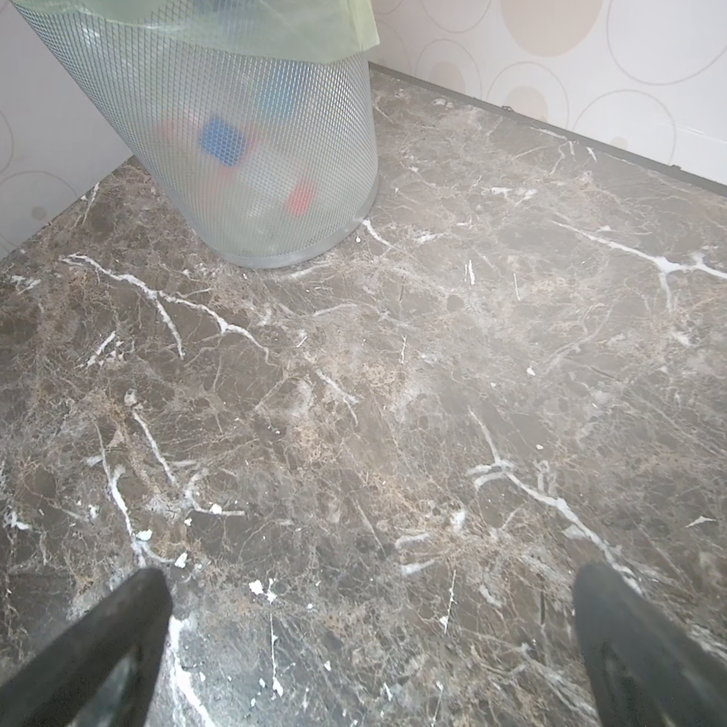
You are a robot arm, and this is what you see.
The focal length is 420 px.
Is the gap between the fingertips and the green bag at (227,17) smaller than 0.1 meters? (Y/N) N
